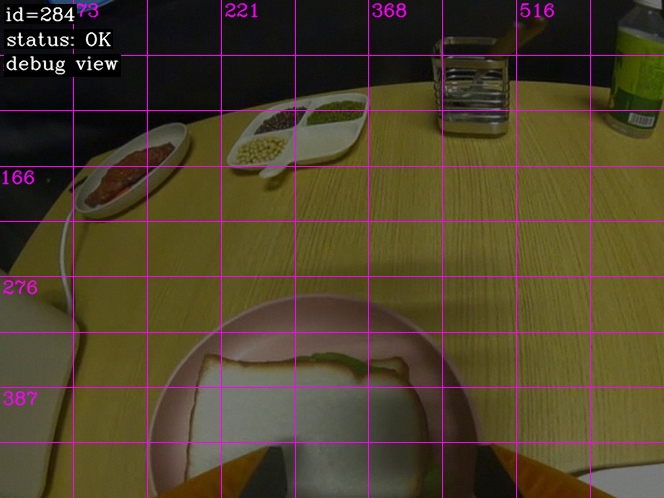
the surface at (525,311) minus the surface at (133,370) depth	-0.061 m
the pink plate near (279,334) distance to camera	0.241 m
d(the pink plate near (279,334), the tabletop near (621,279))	0.236 m
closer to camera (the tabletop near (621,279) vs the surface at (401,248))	the tabletop near (621,279)
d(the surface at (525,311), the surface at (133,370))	0.305 m
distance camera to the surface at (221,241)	0.360 m
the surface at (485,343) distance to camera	0.214 m
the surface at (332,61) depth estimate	0.536 m
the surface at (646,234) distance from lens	0.228 m
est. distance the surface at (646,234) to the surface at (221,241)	0.368 m
